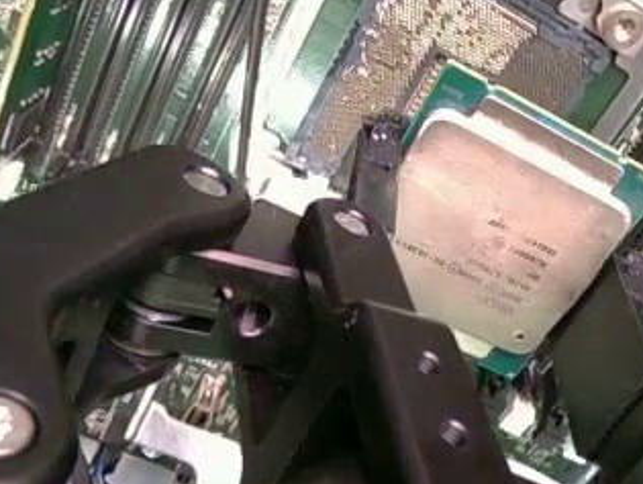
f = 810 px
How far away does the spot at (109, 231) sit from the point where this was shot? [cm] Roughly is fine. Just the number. 9
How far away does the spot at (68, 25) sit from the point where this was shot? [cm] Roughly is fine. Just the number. 17
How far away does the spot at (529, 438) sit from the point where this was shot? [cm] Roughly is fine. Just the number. 23
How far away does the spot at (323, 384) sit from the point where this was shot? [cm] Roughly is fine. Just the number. 9
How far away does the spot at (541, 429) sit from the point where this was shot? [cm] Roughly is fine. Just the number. 20
